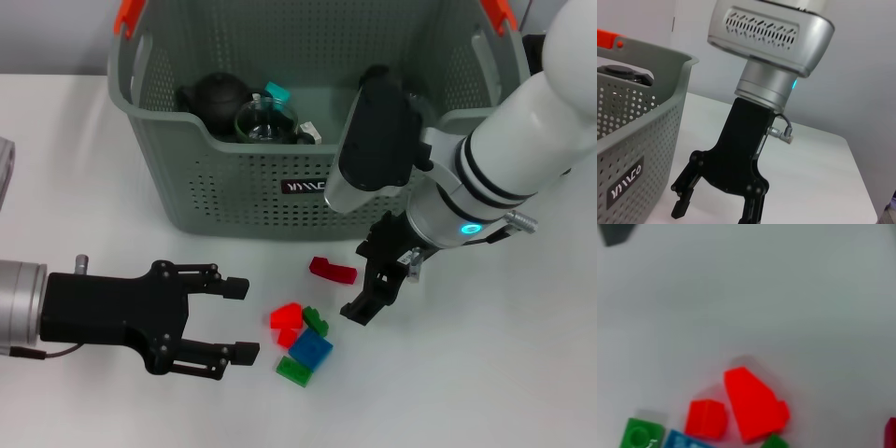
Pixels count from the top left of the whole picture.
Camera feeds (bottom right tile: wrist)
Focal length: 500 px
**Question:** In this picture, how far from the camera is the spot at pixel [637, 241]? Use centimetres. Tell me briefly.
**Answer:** Seen from the camera, the spot at pixel [637, 241] lies at a depth of 25.9 centimetres.

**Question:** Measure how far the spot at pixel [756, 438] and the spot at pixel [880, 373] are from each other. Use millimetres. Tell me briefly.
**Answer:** From the spot at pixel [756, 438] to the spot at pixel [880, 373] it is 68 millimetres.

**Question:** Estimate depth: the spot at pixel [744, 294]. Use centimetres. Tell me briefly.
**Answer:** The estimated depth of the spot at pixel [744, 294] from the camera is 25.1 centimetres.

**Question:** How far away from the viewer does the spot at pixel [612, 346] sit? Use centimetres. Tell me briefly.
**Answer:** Seen from the camera, the spot at pixel [612, 346] lies at a depth of 24.2 centimetres.

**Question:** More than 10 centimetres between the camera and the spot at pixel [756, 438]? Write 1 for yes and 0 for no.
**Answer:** 1

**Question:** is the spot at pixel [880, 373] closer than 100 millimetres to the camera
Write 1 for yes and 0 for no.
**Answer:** 0

